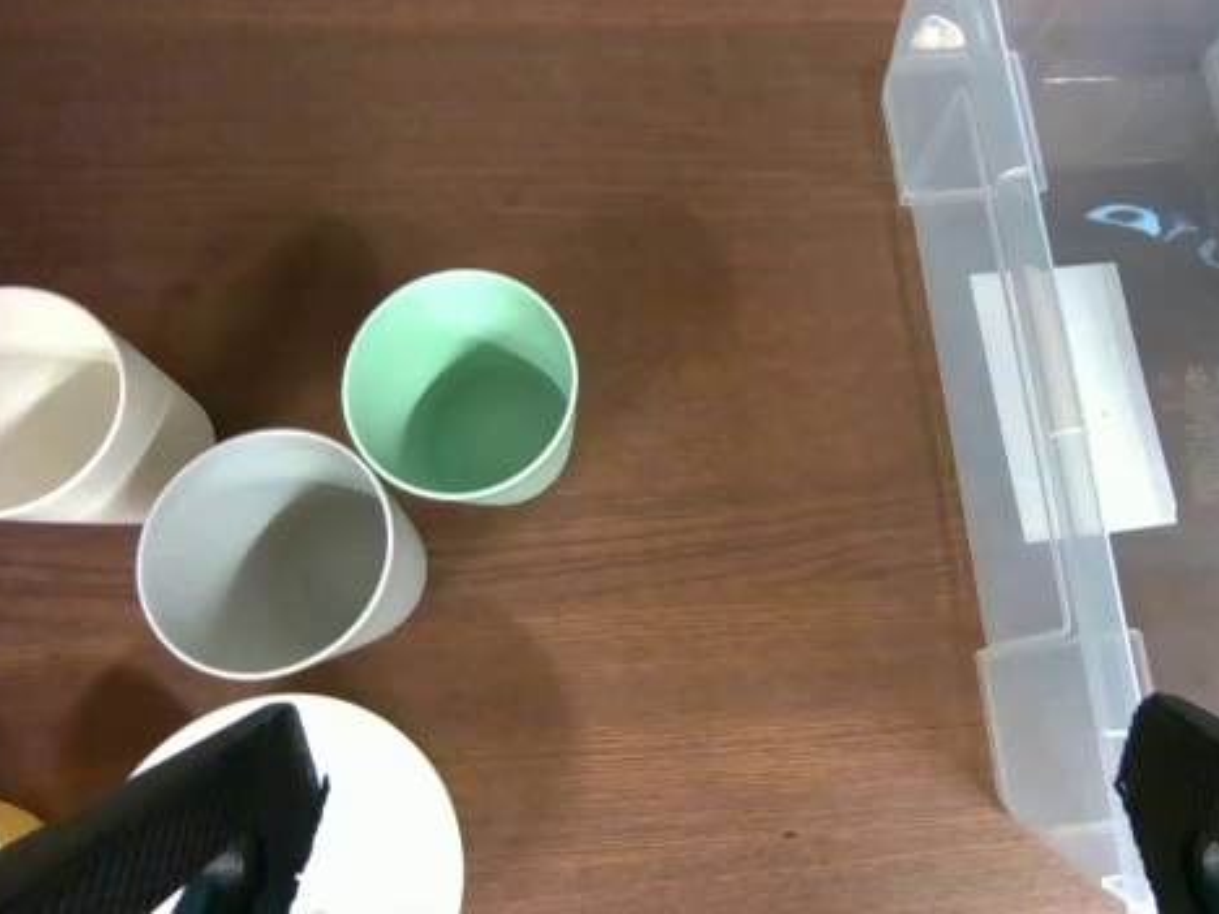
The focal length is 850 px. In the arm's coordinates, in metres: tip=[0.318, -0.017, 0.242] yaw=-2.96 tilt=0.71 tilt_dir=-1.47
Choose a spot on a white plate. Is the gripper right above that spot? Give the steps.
White plate: pixel (389, 863)
Spot straight below the gripper: (682, 690)
Offset right in the image ~ -0.106 m
Offset up in the image ~ -0.061 m
Image right, in the arm's axes = (cos(yaw), sin(yaw)) = (cos(-2.96), sin(-2.96)) = (-0.984, -0.181)
Image up, in the arm's axes = (-sin(yaw), cos(yaw)) = (0.181, -0.984)
Move = offset right * image right + offset up * image up = -0.106 * (-0.984, -0.181) + (-0.061) * (0.181, -0.984) = (0.093, 0.079) m
Target = tip + move = (0.318, -0.017) + (0.093, 0.079) = (0.411, 0.062) m
Length of the move = sqrt(0.093**2 + 0.079**2) = 0.122 m
Lined up (within 0.02 m)? 0.122 >= 0.02, so no
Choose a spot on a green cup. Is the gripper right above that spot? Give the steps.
Green cup: pixel (462, 355)
Spot straight below the gripper: (682, 690)
Offset right in the image ~ -0.091 m
Offset up in the image ~ 0.129 m
Image right, in the arm's axes = (cos(yaw), sin(yaw)) = (cos(-2.96), sin(-2.96)) = (-0.984, -0.181)
Image up, in the arm's axes = (-sin(yaw), cos(yaw)) = (0.181, -0.984)
Move = offset right * image right + offset up * image up = -0.091 * (-0.984, -0.181) + 0.129 * (0.181, -0.984) = (0.113, -0.110) m
Target = tip + move = (0.318, -0.017) + (0.113, -0.110) = (0.431, -0.127) m
Length of the move = sqrt(0.113**2 + (-0.110)**2) = 0.158 m
Lined up (within 0.02 m)? 0.158 >= 0.02, so no
